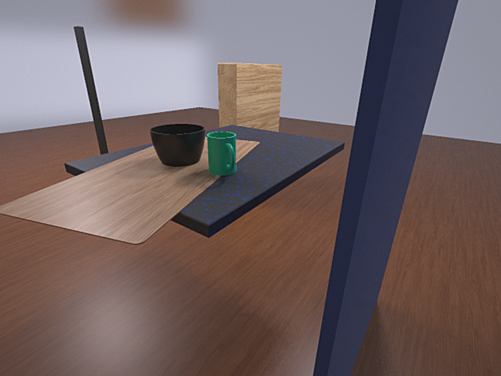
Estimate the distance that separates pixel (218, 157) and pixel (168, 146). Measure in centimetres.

13.6 centimeters.

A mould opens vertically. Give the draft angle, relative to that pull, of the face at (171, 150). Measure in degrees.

11°.

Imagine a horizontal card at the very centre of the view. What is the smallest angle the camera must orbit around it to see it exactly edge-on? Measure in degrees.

24°.

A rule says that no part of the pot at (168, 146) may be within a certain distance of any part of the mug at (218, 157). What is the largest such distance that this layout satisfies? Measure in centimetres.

3.9 centimeters.

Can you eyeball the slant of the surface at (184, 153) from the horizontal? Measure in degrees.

75°.

